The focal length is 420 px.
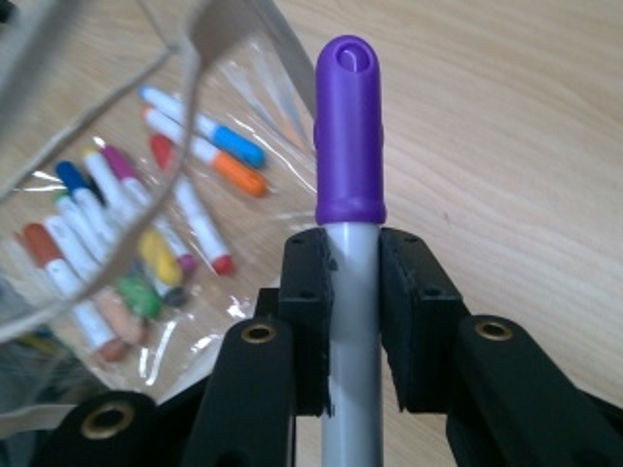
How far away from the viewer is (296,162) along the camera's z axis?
0.317m

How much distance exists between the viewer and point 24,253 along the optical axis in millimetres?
329

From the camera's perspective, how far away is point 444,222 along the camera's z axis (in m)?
0.279

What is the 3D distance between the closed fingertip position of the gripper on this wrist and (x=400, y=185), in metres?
0.194

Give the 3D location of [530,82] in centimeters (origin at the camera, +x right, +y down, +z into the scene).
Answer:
(16.1, -11.1, 30.7)

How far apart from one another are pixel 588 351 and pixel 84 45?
19.10 inches

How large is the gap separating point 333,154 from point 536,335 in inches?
7.81

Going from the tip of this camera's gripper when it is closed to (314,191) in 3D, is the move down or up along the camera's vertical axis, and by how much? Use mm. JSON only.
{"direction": "up", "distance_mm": 37}

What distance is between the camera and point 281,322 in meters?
0.076

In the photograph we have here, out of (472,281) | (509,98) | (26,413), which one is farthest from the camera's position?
(509,98)

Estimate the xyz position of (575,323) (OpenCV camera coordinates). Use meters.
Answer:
(0.153, 0.053, 0.243)

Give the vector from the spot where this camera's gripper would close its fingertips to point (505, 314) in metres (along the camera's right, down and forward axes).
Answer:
(0.106, 0.042, 0.139)

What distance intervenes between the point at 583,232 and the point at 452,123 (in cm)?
11.3

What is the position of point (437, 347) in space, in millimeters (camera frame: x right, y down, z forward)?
(23, 21, 77)

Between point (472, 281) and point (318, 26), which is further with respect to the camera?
point (318, 26)

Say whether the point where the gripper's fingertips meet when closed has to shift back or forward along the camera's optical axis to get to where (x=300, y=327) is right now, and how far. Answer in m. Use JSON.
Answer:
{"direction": "back", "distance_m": 0.035}

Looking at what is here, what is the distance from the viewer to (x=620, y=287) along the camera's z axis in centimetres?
24.5

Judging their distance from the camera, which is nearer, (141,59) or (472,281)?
(472,281)

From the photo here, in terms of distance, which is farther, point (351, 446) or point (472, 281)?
point (472, 281)

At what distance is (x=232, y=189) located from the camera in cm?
31.8

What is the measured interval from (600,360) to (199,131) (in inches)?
12.04

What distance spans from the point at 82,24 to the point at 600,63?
46.5 cm

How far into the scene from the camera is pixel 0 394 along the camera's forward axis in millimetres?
305

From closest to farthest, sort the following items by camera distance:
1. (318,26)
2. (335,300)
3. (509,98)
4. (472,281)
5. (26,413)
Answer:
(335,300), (26,413), (472,281), (509,98), (318,26)

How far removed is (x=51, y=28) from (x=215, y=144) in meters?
0.221

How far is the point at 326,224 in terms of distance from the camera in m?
0.114

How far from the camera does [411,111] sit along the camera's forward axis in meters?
0.316
